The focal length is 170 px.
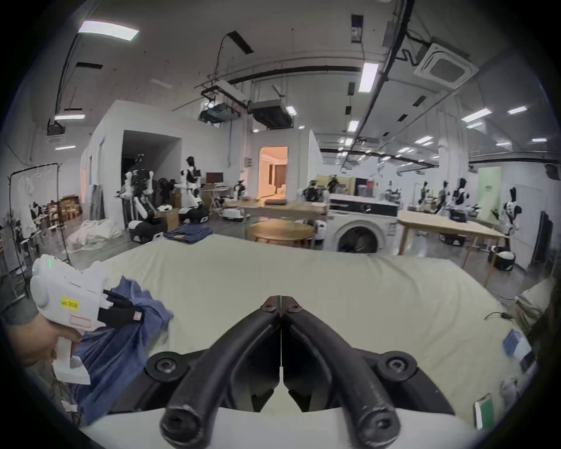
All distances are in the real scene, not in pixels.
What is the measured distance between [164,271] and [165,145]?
5.637 m

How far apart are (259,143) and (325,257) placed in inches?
254.64

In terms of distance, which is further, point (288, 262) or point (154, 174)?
point (154, 174)

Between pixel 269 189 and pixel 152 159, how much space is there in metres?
4.890

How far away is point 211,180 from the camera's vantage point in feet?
16.707

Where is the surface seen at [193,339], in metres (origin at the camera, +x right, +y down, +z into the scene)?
(-0.218, 0.288, 0.316)

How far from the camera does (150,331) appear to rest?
27.6cm

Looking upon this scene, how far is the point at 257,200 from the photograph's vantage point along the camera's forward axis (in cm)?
180.5

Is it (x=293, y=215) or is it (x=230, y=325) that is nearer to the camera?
(x=230, y=325)

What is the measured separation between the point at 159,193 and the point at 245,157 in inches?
138.28

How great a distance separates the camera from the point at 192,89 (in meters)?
4.040

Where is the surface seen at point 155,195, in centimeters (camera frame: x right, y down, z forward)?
(-347.9, -80.8, 374.1)

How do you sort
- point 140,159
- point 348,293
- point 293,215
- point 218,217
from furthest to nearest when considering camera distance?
1. point 218,217
2. point 140,159
3. point 293,215
4. point 348,293

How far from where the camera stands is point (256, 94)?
17.068ft

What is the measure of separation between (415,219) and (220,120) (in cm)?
665.2

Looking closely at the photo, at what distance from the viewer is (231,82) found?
3.181 meters

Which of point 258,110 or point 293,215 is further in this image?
point 258,110

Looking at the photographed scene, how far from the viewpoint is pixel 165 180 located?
13.055 feet

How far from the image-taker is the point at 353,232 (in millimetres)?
1273

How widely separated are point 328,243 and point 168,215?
2842 mm

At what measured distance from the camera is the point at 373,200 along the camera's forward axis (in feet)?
3.900

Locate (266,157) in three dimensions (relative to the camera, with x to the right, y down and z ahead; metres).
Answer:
(-0.599, -2.881, 6.800)

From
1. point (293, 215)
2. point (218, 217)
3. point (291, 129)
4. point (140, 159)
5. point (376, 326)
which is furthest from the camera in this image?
point (291, 129)
